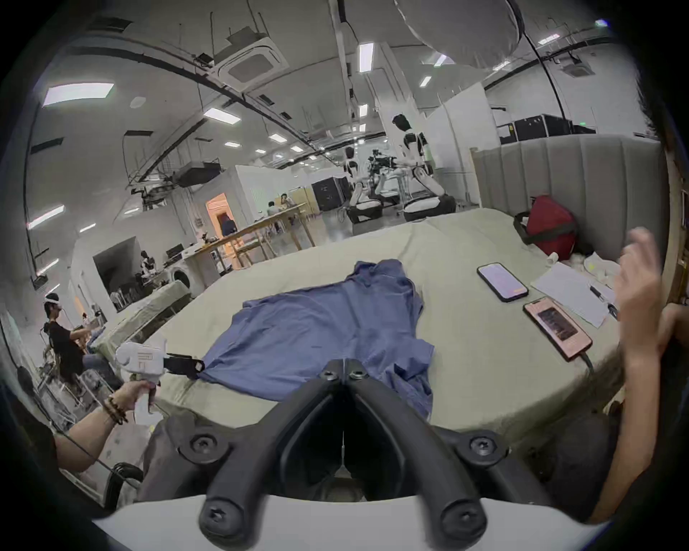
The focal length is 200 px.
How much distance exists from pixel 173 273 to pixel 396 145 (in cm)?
611.1

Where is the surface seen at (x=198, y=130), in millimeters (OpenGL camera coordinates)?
(-5380, 5351, -4932)

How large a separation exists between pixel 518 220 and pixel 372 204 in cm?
343.8

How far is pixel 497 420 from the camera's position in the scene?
0.173 m

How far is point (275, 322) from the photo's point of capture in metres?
0.557

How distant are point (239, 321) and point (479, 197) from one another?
1.414m

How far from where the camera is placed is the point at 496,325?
313 millimetres

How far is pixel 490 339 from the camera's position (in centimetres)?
29.4

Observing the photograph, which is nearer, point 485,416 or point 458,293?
point 485,416

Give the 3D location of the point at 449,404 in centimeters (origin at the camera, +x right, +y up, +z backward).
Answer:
(14.8, -18.2, -22.7)

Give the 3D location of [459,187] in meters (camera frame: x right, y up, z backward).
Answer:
(2.018, 1.549, -2.986)

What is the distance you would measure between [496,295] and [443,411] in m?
0.301

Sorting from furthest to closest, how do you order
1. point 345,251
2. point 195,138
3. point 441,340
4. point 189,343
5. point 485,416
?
1. point 195,138
2. point 345,251
3. point 189,343
4. point 441,340
5. point 485,416

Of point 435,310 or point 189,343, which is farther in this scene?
point 189,343

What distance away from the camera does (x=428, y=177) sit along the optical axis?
2.301 metres

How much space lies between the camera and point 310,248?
51.91 inches

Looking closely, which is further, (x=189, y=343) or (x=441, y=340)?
(x=189, y=343)

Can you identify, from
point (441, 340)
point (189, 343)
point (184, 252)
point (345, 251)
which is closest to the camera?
point (441, 340)

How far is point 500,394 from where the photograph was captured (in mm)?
201

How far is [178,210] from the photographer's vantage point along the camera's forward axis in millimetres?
5979

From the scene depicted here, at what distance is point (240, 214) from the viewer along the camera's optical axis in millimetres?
6708

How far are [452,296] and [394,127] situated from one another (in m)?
6.183

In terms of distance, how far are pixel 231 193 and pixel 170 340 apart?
7.369m
